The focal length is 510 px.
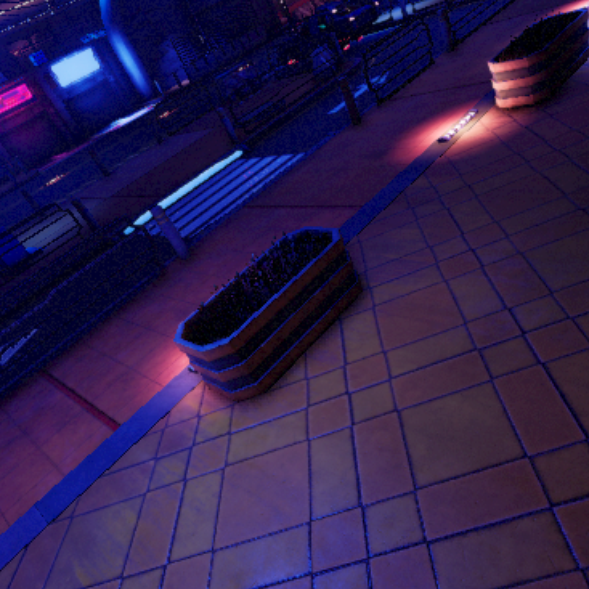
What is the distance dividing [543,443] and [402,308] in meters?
2.44

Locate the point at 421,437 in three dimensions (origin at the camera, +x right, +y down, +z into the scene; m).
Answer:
(1.08, 1.22, 4.18)

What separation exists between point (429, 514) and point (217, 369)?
265 cm

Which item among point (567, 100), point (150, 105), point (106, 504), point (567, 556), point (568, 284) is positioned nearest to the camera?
point (567, 556)

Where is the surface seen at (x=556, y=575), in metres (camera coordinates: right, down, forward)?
(1.60, 1.72, 2.88)

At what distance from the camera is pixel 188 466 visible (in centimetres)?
518

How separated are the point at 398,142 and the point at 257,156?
5.51 meters

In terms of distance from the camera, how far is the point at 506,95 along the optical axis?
30.0 feet

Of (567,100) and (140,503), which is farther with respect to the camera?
(567,100)

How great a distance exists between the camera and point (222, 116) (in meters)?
15.9

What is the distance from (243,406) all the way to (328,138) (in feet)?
28.7

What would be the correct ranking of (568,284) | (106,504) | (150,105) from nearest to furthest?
(568,284), (106,504), (150,105)

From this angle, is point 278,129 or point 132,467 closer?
point 132,467

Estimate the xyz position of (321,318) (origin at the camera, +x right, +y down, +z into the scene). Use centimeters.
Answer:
(34, 30, 592)

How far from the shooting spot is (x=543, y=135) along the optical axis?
7874mm

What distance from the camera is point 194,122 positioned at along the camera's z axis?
75.5ft

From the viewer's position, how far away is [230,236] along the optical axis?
10.1 m

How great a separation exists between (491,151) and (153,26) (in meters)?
38.4

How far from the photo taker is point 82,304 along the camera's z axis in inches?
435

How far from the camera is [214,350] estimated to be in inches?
205

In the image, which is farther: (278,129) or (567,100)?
(278,129)

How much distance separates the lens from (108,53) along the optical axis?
1569 inches

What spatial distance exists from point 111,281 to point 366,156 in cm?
599
